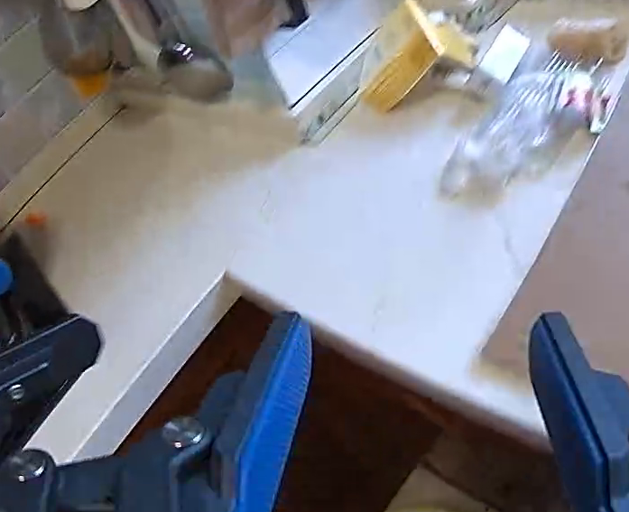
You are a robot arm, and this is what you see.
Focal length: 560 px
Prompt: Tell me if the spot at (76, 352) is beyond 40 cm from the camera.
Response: No

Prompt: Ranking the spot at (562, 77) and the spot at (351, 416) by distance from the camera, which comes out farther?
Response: The spot at (351, 416)

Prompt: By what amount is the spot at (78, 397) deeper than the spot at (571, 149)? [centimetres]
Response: Approx. 7.3 cm

